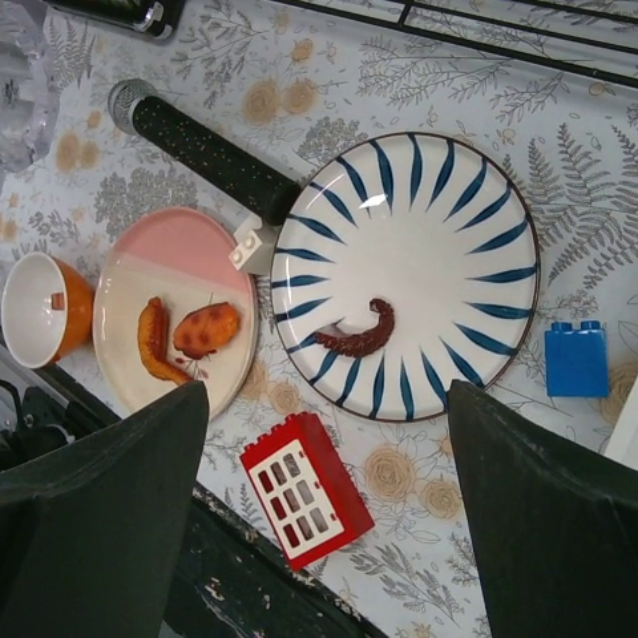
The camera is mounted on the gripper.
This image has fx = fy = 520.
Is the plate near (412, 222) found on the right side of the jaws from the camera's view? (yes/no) yes
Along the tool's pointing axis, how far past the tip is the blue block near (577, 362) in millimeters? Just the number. 91
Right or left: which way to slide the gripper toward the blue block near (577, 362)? right
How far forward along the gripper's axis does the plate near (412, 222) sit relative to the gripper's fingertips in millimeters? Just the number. 213
